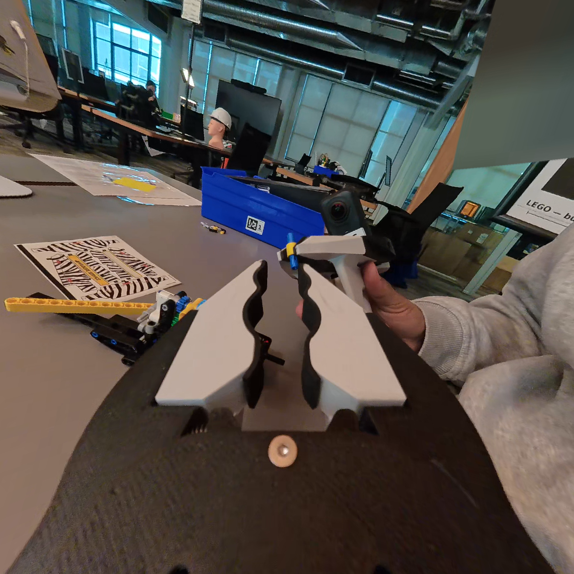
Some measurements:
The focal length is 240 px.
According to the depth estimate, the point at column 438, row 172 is 2.4 meters from the camera.
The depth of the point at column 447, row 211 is 4.5 meters.
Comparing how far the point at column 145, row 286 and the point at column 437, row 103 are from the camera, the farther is the point at column 437, row 103.
